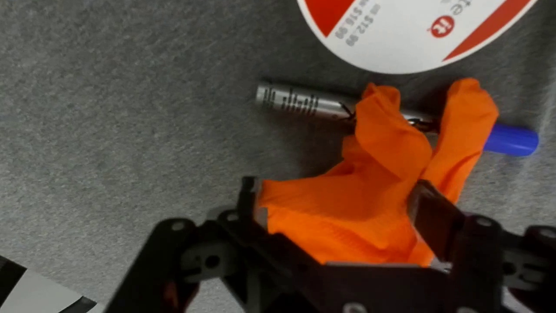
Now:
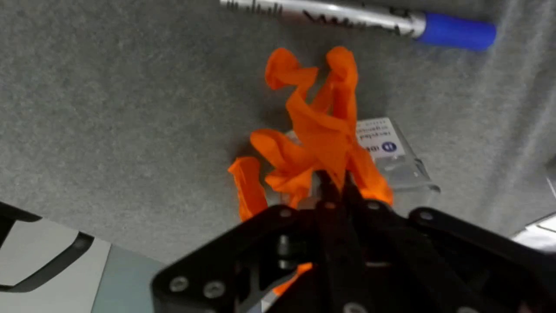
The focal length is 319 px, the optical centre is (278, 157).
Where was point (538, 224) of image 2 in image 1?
out of view
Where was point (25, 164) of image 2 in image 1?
[49, 233]
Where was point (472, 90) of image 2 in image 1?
[505, 197]
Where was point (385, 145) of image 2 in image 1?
hidden
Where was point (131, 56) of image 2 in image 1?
[164, 146]
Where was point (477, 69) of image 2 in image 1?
[510, 178]
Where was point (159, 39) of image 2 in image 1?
[193, 133]
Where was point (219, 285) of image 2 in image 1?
on the gripper
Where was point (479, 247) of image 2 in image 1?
on the gripper
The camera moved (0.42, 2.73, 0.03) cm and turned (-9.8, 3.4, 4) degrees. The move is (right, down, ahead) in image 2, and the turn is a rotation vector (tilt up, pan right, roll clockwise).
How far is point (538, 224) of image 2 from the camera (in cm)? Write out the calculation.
Match in image 1: out of view, so can't triangulate
Estimated depth ≈ 40.3 cm
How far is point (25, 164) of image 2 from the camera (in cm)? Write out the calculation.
Match in image 1: (49, 233)
Lens distortion: small
Corrected for the turn = (49, 233) rotated by (9.8, -3.4, -4) degrees = (31, 196)
Parallax in y = 196 − 164 = 32 px
Pixels from centre = 196 − 157 = 39 px
Depth = (focal length × move down − pixels from centre × move ahead) / parallax = (319 × 2.73 − 39 × 0.03) / 32 = (870.87 − 1.17) / 32 = 869.7 / 32 = 27.2 cm
